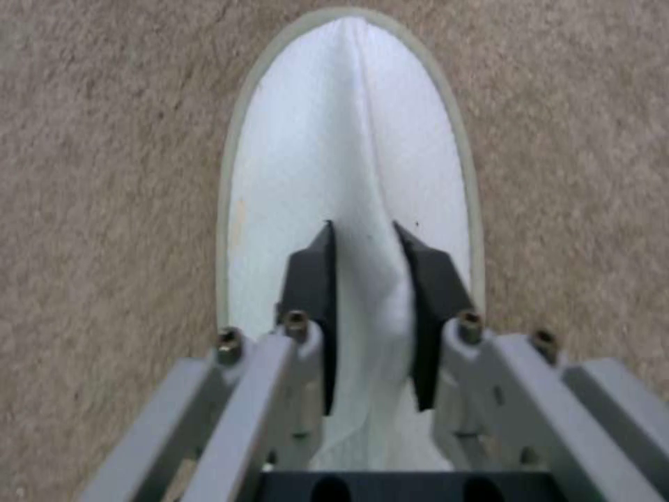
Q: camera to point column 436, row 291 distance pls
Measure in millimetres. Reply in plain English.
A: The camera sees point column 436, row 291 at a depth of 91 millimetres.
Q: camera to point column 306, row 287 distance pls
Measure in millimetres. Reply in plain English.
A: The camera sees point column 306, row 287 at a depth of 92 millimetres.
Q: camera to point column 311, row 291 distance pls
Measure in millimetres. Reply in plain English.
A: The camera sees point column 311, row 291 at a depth of 91 millimetres.
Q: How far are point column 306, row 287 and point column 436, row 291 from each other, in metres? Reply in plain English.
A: The vector from point column 306, row 287 to point column 436, row 291 has a length of 0.035 metres.
